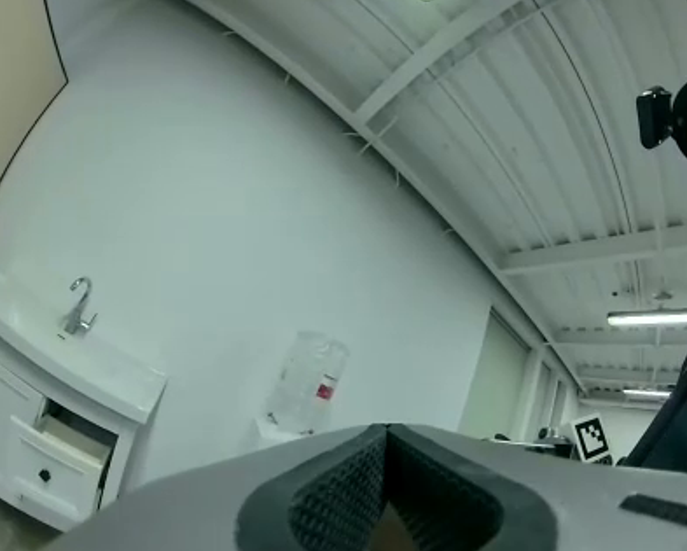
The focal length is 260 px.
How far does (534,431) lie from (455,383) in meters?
2.667

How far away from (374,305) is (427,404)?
989mm

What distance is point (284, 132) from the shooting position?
1666 mm

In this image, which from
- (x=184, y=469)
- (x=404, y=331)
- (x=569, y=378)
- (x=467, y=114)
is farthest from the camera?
(x=569, y=378)

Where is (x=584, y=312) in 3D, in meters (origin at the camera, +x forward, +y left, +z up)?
(2.454, -3.005, -0.418)

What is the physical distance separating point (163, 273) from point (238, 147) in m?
0.839

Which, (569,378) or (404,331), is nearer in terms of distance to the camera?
(404,331)

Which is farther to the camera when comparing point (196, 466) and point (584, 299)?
point (584, 299)

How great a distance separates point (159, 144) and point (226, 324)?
1065mm

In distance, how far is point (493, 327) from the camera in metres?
2.809

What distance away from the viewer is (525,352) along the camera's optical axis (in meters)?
3.219

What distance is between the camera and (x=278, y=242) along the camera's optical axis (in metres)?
1.563

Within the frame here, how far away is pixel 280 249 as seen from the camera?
1562 mm

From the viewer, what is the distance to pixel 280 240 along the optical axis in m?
1.570

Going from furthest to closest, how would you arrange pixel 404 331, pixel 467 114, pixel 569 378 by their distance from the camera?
1. pixel 569 378
2. pixel 404 331
3. pixel 467 114

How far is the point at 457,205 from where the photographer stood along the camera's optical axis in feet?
6.963

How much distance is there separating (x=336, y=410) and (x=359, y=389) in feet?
0.686

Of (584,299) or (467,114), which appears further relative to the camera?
(584,299)

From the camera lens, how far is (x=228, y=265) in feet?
4.615

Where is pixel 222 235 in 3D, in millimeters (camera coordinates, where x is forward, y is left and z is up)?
(1413, 661, 223)

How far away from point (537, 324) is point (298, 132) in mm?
3477

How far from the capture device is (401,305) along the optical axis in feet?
6.395

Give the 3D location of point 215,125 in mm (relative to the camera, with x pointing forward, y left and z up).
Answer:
(1451, 786, 905)
